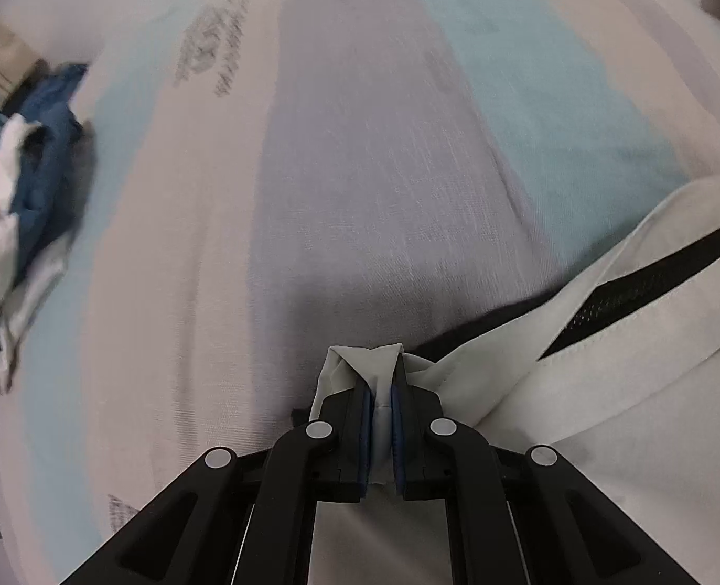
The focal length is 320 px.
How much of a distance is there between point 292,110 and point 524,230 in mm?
149

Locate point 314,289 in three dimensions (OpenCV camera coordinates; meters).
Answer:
(-0.018, -0.001, 0.131)

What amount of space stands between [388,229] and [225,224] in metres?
0.082

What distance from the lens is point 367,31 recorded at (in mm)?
194

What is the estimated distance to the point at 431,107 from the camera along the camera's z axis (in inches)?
6.09

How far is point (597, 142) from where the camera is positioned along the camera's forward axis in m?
0.130

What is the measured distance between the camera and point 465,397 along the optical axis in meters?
0.100

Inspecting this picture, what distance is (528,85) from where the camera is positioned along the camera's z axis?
0.152 metres

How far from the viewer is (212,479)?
0.194 feet

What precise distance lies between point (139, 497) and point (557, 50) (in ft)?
1.303

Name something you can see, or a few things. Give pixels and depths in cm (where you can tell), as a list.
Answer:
- large cream garment (643, 420)
- striped sheet (381, 184): 14.2 cm

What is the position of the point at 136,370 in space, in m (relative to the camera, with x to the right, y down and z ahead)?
(-0.117, 0.040, 0.135)

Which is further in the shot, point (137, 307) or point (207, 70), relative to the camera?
point (207, 70)

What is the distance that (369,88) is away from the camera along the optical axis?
169mm

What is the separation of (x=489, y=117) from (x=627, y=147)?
0.293 ft

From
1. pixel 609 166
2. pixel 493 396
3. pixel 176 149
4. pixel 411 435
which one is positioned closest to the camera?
pixel 411 435

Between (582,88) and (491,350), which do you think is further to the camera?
(582,88)

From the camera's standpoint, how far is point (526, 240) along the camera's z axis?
120mm
